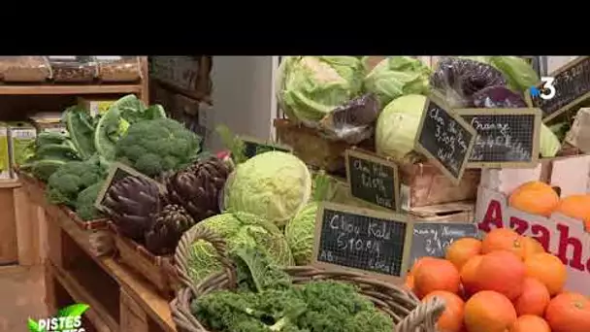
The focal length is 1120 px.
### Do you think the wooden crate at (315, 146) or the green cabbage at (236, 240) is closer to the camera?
In the depth comparison of the wooden crate at (315, 146) and the green cabbage at (236, 240), the closer one is the green cabbage.

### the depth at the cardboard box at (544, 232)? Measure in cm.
In camera coordinates, the cardboard box at (544, 232) has a depth of 196.3 centimetres.

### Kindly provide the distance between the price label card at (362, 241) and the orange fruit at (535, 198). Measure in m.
From the price label card at (362, 241) to the orange fruit at (535, 198) it is 0.351 metres.

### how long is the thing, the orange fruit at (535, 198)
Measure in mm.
The physical length of the orange fruit at (535, 198) comes to roughly 88 millimetres.

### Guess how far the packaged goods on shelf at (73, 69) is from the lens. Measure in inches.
The depth of the packaged goods on shelf at (73, 69) is 150.4 inches.

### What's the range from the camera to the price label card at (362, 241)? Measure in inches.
From where the picture was taken, the price label card at (362, 241) is about 74.4 inches away.

